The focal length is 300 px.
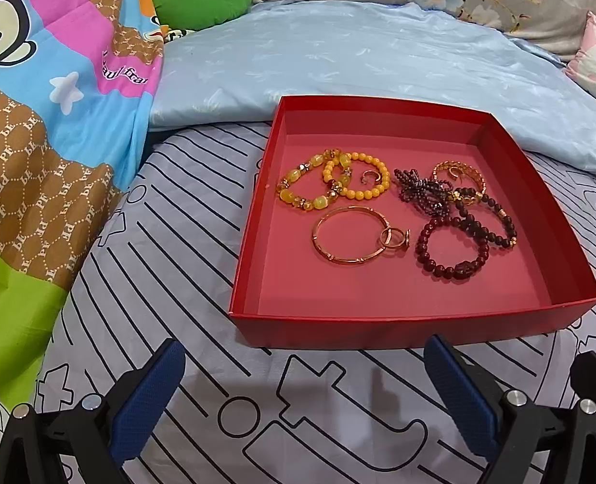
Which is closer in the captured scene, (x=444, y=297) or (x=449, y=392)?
(x=449, y=392)

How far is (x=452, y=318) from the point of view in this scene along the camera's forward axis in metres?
0.126

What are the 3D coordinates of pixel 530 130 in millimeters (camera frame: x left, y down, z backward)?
(-298, -148, -274)

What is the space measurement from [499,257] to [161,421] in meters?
0.274

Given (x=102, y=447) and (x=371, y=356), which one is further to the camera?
(x=371, y=356)

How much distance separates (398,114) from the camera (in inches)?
11.13

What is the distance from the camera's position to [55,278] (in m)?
0.205

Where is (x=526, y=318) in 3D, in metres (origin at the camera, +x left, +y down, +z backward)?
(-0.133, 0.043, -0.130)

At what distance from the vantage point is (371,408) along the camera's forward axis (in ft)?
0.482

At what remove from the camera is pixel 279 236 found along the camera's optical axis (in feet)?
0.740

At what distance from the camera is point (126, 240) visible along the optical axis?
23.4 centimetres

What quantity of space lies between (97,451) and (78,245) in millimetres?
262

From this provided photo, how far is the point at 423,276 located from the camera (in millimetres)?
197

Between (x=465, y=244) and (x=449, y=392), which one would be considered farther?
(x=465, y=244)

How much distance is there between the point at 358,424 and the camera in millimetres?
142

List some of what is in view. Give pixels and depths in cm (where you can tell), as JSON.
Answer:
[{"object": "dark purple bead strand", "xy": [422, 189]}, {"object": "thin gold bangle", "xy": [347, 237]}, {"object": "gold chain bracelet", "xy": [459, 171]}, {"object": "folded light-blue quilt", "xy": [350, 59], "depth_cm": 38.4}, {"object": "colourful monkey-print blanket", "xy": [13, 132]}, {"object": "black bead bracelet", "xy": [492, 218]}]

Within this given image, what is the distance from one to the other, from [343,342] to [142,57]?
1.798 feet

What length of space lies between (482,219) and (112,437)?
283 mm
